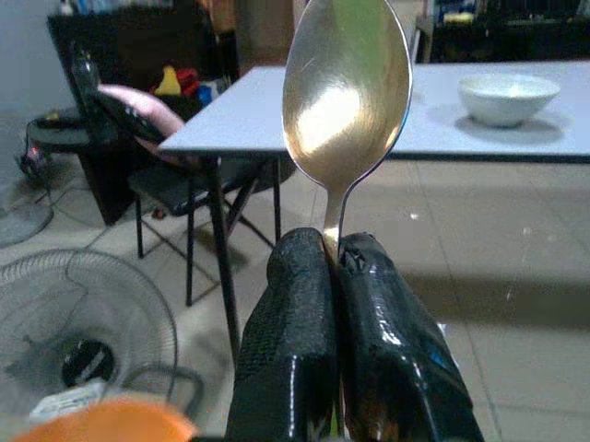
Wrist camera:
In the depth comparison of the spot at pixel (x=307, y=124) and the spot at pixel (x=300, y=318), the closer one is the spot at pixel (x=300, y=318).
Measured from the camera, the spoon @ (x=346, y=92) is 11.3 cm away.
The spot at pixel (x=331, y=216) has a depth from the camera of 10.8 cm.
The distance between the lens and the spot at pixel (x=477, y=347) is 103.2 cm.
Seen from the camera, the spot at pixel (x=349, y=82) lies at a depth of 11.2 cm.
